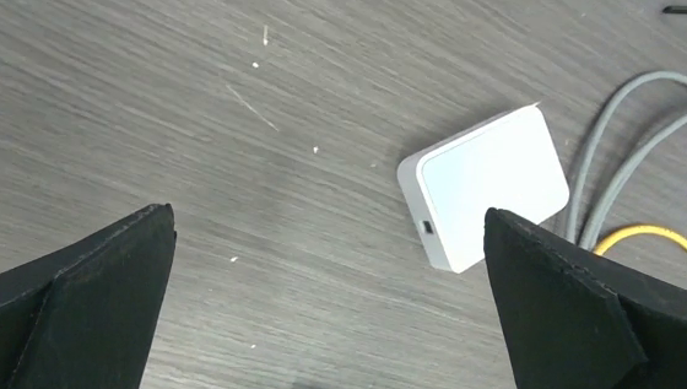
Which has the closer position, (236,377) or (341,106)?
(236,377)

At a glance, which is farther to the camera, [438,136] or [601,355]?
[438,136]

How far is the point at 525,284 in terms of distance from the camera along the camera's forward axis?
0.389 ft

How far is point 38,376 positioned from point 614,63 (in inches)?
16.70

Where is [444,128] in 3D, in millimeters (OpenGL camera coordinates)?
(63, 42, -329)

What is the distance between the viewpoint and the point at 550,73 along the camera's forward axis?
36.9cm

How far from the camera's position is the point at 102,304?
0.10 m

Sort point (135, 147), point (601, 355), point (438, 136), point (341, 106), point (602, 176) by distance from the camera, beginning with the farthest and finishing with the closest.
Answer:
point (602, 176) > point (438, 136) > point (341, 106) > point (135, 147) > point (601, 355)

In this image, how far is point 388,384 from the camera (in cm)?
30.8

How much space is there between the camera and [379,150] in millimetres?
309

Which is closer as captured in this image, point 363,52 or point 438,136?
point 363,52

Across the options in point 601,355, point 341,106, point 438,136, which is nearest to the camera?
point 601,355

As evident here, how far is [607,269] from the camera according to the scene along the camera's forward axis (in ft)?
0.32

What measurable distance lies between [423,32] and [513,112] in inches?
2.91

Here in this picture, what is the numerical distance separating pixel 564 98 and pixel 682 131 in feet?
0.44

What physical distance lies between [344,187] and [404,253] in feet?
0.18

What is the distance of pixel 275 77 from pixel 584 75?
0.781 feet

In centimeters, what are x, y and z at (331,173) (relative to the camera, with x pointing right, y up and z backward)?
(-0.7, 1.2, -29.5)

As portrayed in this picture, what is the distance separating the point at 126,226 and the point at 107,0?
17.2 cm

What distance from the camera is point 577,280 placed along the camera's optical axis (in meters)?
0.09

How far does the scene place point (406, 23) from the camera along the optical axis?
12.56 inches

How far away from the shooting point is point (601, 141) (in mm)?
390

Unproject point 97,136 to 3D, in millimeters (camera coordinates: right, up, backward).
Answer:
(-115, 27, -244)
